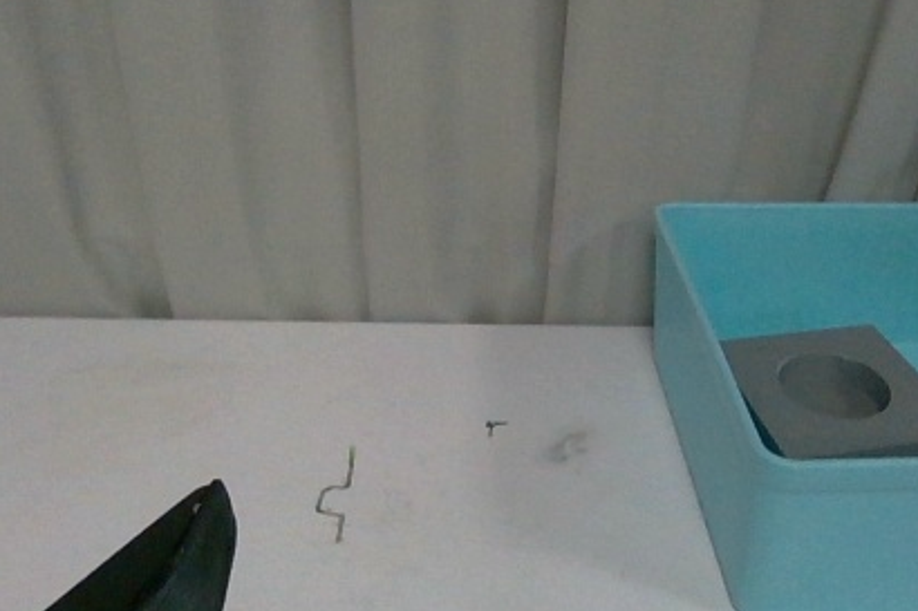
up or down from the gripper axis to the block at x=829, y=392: down
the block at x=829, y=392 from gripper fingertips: 14.1 inches
